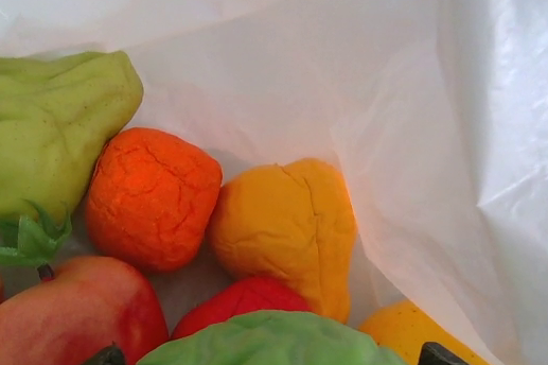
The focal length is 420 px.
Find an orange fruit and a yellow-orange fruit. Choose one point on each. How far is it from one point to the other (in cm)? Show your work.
Orange fruit: at (151, 195), depth: about 15.9 cm
Yellow-orange fruit: at (288, 232), depth: about 16.9 cm
Difference across the image: about 5.5 cm
Depth difference = 16.9 - 15.9 = 1.0 cm
Total distance = sqrt(difference across the image^2 + depth difference^2) = sqrt(5.5^2 + 1.0^2) = 5.6 cm
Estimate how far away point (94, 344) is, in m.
0.132
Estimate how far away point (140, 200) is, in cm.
15.8
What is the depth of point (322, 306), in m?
0.175
